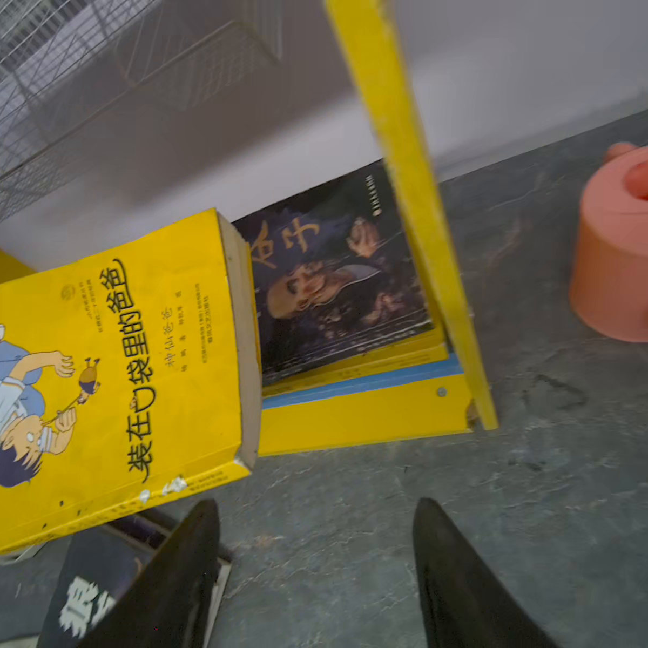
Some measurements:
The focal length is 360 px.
> If the bright yellow book seen at (71, 380) tows the dark portrait book seen at (335, 281) behind it, which way is the pair heading in the image, left or right?
left
> To make more packing room between the gripper and the bright yellow book seen at (71, 380), which direction should the bright yellow book seen at (71, 380) be pushed, as seen from the camera, left or right?
left
